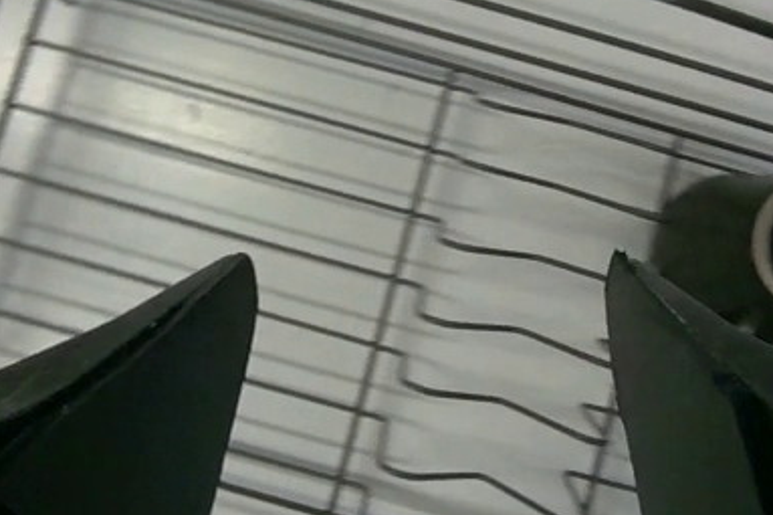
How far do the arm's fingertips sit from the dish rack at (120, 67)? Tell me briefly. The fingertips are 289 millimetres from the dish rack.
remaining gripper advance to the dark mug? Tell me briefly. The dark mug: 79 millimetres.
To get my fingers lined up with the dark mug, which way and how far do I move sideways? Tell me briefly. Estimate: 116 millimetres to the right.
